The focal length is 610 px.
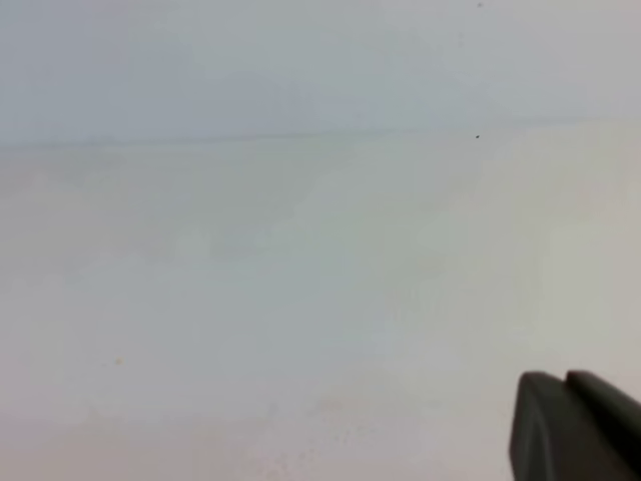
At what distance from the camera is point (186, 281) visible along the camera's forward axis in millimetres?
356

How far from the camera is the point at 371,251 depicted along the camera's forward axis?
374 millimetres

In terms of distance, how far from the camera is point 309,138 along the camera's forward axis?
0.49 meters

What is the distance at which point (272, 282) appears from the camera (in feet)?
1.16

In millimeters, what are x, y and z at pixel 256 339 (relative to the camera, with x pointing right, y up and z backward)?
(-27, -42, -315)

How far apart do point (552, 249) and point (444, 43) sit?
0.18 m

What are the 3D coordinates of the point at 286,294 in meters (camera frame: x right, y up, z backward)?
(-0.013, -0.020, -0.344)

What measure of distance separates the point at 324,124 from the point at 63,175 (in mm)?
200

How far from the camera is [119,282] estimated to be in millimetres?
354

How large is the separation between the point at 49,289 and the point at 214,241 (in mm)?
100

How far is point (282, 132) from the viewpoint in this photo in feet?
1.59

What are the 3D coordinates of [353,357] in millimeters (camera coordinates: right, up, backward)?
(22, -49, -303)

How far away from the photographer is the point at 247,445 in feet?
0.86

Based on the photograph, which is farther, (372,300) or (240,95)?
(240,95)

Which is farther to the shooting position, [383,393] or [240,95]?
[240,95]

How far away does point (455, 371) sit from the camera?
0.29 m

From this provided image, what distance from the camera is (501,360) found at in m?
0.30

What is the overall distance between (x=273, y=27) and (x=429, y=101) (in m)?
0.13

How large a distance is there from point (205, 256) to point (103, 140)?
173mm

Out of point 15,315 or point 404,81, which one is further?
point 404,81

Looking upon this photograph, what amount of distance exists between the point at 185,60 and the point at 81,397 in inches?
10.57
